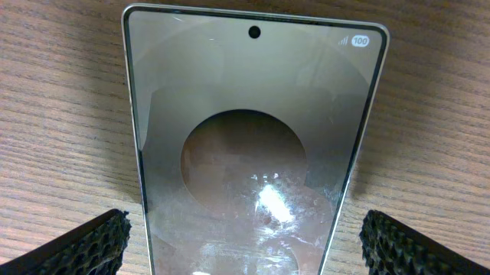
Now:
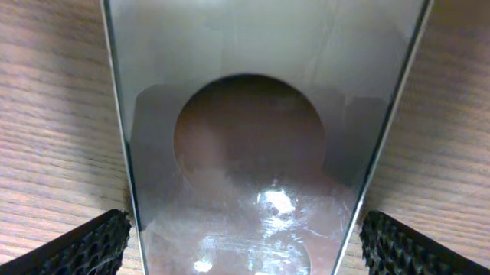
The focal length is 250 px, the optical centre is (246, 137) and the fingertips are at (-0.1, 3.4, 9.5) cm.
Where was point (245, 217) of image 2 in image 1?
[241, 226]
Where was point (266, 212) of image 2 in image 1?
[258, 222]
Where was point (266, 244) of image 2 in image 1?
[259, 250]
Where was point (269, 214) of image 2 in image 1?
[261, 224]
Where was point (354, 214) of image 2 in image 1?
[334, 223]
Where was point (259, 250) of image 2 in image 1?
[253, 256]
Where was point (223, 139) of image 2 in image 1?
[222, 160]
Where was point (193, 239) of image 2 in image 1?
[195, 246]
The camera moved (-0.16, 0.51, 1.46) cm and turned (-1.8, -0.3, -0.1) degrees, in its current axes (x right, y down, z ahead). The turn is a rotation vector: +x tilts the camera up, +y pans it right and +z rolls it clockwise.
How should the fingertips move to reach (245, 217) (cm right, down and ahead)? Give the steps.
In image 1: (241, 226)
Lens distortion: small
Without the rotation = (241, 226) rotated by (1.8, 0.3, 0.1) degrees = (242, 217)
Parallax in x = 242 - 245 = -3 px, too small to triangulate
Depth ≈ 8.9 cm
Right of the camera = (x - centre x) · depth / focal length = (245 - 246) · 8.9 / 250 = 0.0 cm
Down from the camera = (y - centre y) · depth / focal length = (217 - 137) · 8.9 / 250 = 2.8 cm
From the fingertips = (right, down, depth) - fingertips = (0.0, 2.8, 8.9) - (-0.1, 3.4, 9.5) = (0.1, -0.6, -0.6) cm
Between the fingers? yes
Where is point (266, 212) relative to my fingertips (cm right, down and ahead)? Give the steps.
In image 1: (258, 222)
Lens distortion: small
Without the rotation = (258, 222) rotated by (1.8, 0.3, 0.1) degrees = (259, 213)
Parallax in x = 259 - 266 = -7 px, too small to triangulate
Depth ≈ 8.8 cm
Right of the camera = (x - centre x) · depth / focal length = (266 - 246) · 8.8 / 250 = 0.7 cm
Down from the camera = (y - centre y) · depth / focal length = (212 - 137) · 8.8 / 250 = 2.6 cm
From the fingertips = (right, down, depth) - fingertips = (0.7, 2.6, 8.8) - (-0.1, 3.4, 9.5) = (0.8, -0.8, -0.7) cm
Between the fingers? yes
